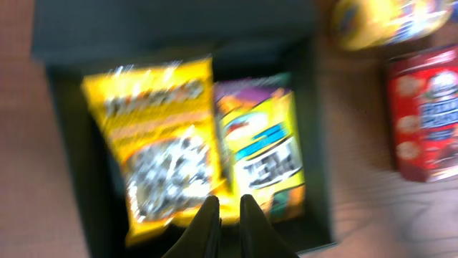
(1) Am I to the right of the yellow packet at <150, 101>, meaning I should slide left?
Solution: yes
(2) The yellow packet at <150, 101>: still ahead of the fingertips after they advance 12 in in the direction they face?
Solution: no
